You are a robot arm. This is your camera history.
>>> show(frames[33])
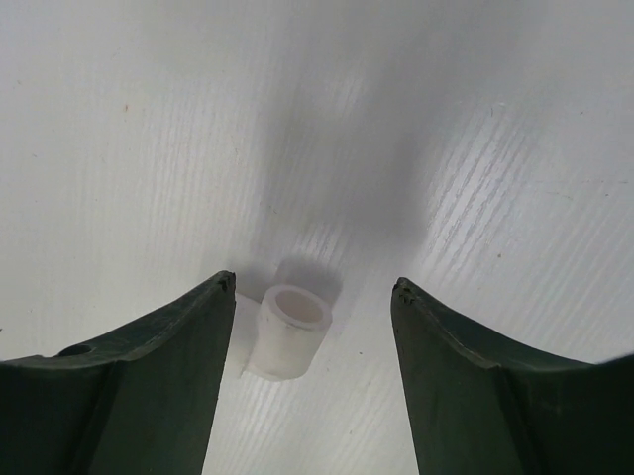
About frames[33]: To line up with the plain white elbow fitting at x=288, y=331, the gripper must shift left.
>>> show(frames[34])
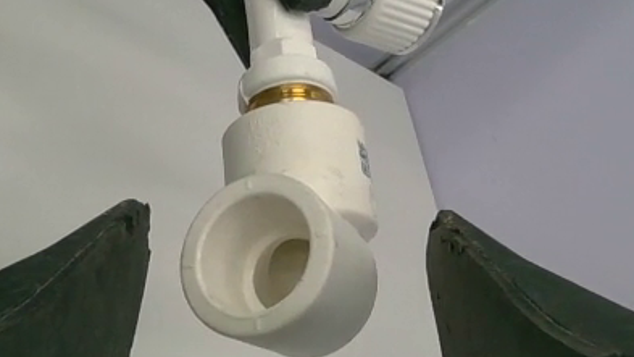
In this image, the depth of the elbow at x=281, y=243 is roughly 14.2 centimeters.
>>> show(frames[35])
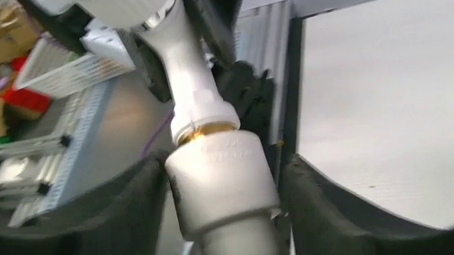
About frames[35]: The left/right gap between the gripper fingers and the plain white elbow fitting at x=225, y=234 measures 0.1 centimeters right.
